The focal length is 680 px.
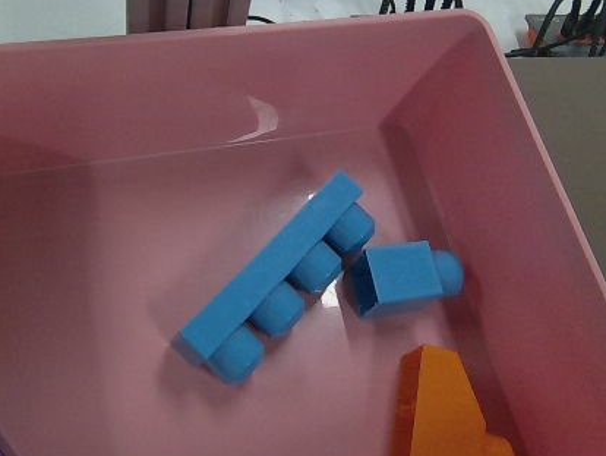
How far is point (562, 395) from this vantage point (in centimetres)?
34.0

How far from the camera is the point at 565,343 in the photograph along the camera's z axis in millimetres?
333

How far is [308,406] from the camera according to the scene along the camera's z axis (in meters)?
0.357

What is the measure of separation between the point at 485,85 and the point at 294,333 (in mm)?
167

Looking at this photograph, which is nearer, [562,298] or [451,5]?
[562,298]

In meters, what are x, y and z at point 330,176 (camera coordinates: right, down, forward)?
(0.016, -0.031, 0.413)

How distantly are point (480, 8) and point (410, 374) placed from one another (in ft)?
1.410

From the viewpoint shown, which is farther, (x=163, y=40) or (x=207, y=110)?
(x=207, y=110)

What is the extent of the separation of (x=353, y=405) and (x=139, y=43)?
21.1 cm

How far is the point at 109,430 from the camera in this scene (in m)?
0.333

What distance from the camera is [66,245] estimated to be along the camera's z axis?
0.362 m

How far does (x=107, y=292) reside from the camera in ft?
1.175

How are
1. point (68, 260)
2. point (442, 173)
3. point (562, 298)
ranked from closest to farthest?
point (562, 298)
point (68, 260)
point (442, 173)

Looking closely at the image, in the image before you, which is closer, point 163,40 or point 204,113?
point 163,40

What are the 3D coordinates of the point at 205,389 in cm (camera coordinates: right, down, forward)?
(-4.9, 8.1, 35.0)

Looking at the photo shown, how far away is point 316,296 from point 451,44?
0.158 meters

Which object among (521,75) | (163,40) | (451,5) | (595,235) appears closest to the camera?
(163,40)

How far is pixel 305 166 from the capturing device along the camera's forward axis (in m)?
0.413

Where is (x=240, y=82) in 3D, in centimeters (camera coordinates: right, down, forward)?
(-3.3, -7.6, 35.3)

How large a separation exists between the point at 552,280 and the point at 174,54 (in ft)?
0.696

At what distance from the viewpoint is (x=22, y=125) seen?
33.6 centimetres

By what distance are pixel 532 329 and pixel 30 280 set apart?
10.21 inches

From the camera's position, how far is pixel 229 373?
1.094 feet
